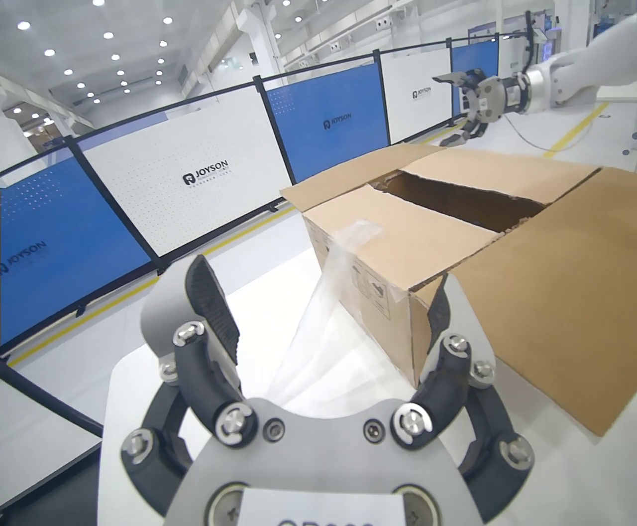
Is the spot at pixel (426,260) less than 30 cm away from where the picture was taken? yes
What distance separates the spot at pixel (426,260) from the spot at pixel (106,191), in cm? 235 cm
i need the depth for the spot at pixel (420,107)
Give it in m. 3.17 m
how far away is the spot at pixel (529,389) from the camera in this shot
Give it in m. 0.24 m
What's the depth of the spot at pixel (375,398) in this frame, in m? 0.28 m
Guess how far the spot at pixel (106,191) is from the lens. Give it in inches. 67 in
